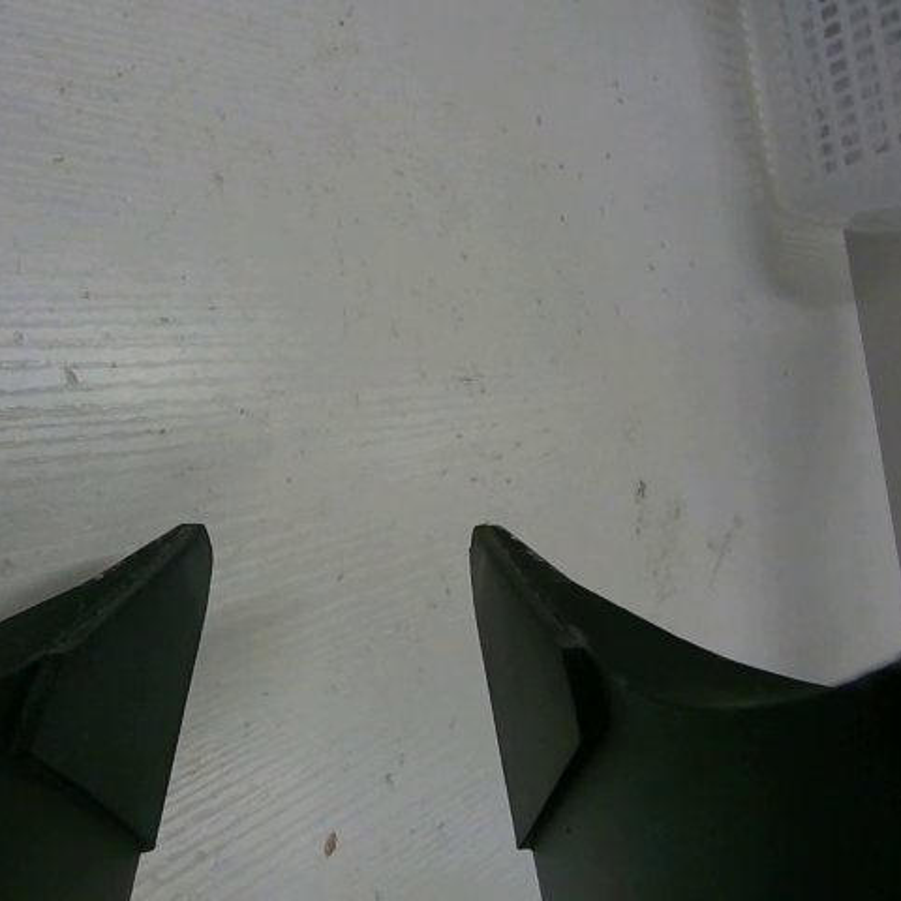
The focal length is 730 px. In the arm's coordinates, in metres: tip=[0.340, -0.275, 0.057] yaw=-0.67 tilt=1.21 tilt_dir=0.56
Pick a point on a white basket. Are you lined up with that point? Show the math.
White basket: at (864, 83)
Spot straight below the gripper: (224, 553)
Offset right in the picture ≈ 0.348 m
Offset up in the picture ≈ 0.269 m
Picture right, in the arm's axes = (cos(yaw), sin(yaw)) = (cos(-0.67), sin(-0.67)) = (0.784, -0.621)
Picture up, in the arm's axes = (-sin(yaw), cos(yaw)) = (0.621, 0.784)
Move = offset right * picture right + offset up * picture up = 0.348 * (0.784, -0.621) + 0.269 * (0.621, 0.784) = (0.440, -0.005) m
Goal = tip + move = (0.340, -0.275) + (0.440, -0.005) = (0.780, -0.280) m
Distance to move = sqrt(0.440^2 + (-0.005)^2) = 0.440 m
Lined up (within 0.02 m)? 0.440 >= 0.02, so no
